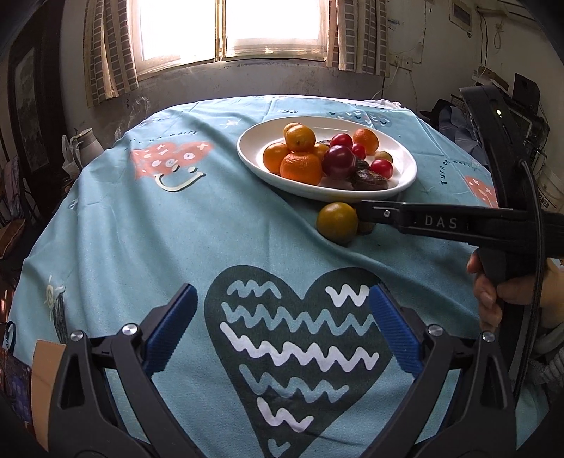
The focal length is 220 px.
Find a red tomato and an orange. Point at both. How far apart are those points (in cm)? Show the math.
Red tomato: pixel (382, 167), depth: about 24.9 cm
Orange: pixel (298, 167), depth: about 21.7 cm
Difference across the image: about 11.2 cm
Depth difference = 24.9 - 21.7 = 3.2 cm
Total distance = sqrt(difference across the image^2 + depth difference^2) = sqrt(11.2^2 + 3.2^2) = 11.6 cm
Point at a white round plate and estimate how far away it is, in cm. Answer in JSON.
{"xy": [255, 138], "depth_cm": 31.6}
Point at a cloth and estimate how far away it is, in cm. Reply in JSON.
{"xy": [124, 240], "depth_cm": 18.4}
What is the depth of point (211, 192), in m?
0.247
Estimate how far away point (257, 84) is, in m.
0.961
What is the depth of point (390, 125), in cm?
42.4
